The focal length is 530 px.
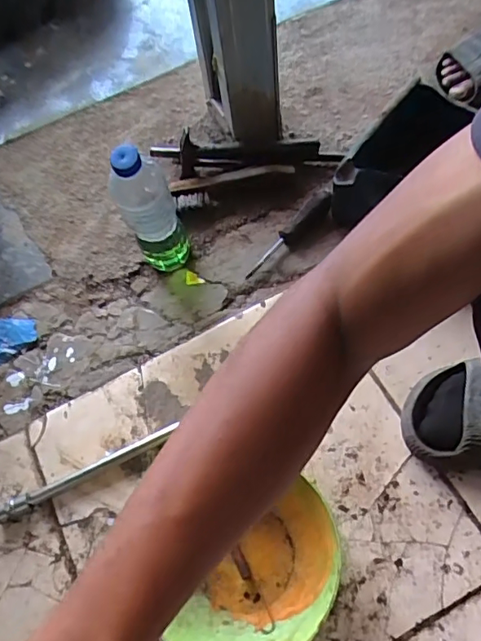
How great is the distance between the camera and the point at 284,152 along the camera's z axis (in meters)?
0.758

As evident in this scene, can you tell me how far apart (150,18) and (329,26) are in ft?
1.110

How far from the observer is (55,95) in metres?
0.918

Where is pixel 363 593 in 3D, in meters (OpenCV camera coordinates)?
(0.126, 0.280, 0.539)

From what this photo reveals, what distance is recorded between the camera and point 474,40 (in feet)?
2.360

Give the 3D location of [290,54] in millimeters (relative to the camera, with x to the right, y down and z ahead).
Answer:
(79, -422, 836)

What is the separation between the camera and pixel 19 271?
0.757m

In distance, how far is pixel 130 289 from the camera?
0.745 m

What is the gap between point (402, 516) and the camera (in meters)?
0.563

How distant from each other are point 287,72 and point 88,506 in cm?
68.8

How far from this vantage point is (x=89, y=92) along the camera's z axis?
3.024 ft

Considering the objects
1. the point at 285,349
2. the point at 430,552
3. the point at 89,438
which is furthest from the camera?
the point at 89,438

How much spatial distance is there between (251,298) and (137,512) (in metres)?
0.453

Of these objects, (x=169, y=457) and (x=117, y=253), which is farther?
(x=117, y=253)

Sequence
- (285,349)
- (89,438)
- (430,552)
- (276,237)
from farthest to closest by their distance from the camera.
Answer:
1. (276,237)
2. (89,438)
3. (430,552)
4. (285,349)

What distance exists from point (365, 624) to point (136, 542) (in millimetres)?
368

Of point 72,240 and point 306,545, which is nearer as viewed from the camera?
point 306,545

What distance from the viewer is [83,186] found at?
0.826 m

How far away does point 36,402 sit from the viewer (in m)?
0.672

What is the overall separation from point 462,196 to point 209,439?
0.565 feet

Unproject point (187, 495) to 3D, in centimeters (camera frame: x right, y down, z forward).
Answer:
(-2.8, 9.2, 27.5)

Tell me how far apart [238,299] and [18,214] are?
375 mm

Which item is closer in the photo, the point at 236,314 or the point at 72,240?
the point at 236,314
